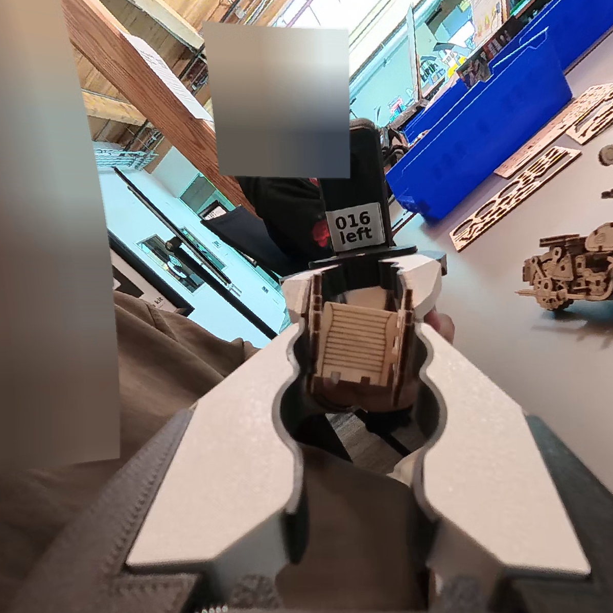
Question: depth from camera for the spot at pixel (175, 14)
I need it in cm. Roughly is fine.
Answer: 505 centimetres

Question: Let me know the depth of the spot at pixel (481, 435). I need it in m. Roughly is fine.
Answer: 0.08 metres

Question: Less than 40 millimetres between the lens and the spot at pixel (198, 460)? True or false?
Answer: False

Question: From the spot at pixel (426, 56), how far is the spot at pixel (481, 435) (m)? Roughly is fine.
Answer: 6.13 metres

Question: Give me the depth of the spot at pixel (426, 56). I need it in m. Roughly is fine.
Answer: 5.24 metres

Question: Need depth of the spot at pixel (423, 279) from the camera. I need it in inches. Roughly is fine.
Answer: 7 inches

